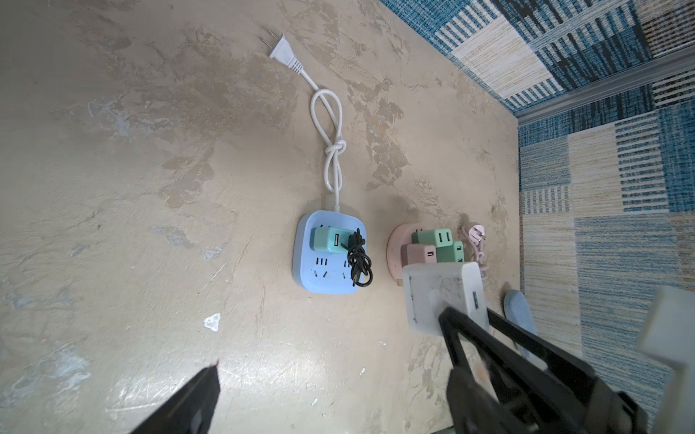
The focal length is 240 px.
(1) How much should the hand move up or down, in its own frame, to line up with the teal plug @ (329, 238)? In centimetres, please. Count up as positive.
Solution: -7.5
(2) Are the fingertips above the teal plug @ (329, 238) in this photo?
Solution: no
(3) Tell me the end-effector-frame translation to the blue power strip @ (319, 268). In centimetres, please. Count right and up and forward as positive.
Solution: -2.1, -11.5, 18.4
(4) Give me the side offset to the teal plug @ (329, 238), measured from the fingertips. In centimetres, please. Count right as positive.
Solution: -0.8
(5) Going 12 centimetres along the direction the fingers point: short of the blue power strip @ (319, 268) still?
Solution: yes
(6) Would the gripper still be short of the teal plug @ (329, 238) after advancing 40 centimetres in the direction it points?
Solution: no
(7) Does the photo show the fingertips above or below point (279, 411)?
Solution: above
